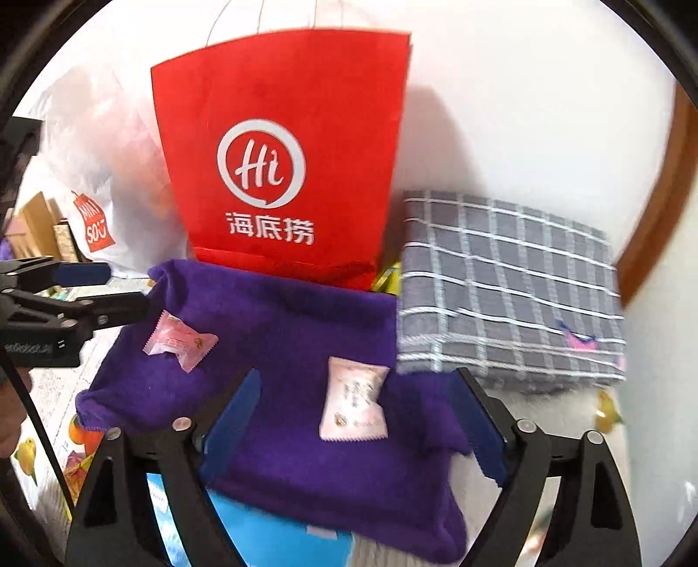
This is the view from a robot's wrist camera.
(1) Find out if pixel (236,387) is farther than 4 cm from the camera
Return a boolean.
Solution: true
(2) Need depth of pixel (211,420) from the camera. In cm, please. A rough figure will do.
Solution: 7 cm
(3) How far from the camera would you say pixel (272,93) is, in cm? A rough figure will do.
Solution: 15 cm
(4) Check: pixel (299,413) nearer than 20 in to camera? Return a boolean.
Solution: true
